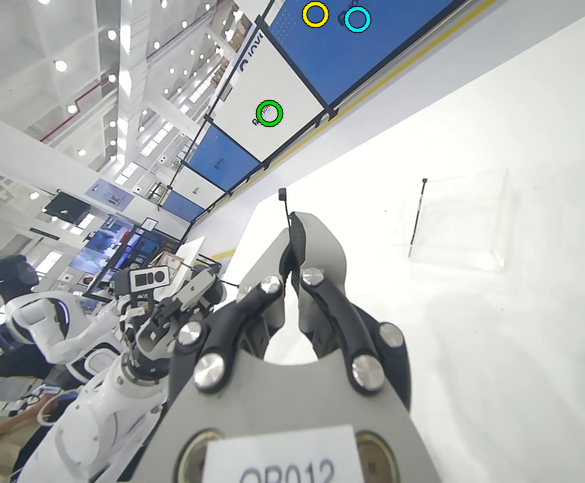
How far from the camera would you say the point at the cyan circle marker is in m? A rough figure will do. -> 1.6 m
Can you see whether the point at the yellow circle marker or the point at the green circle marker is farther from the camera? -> the point at the green circle marker
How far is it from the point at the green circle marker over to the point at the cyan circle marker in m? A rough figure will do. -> 1.2 m
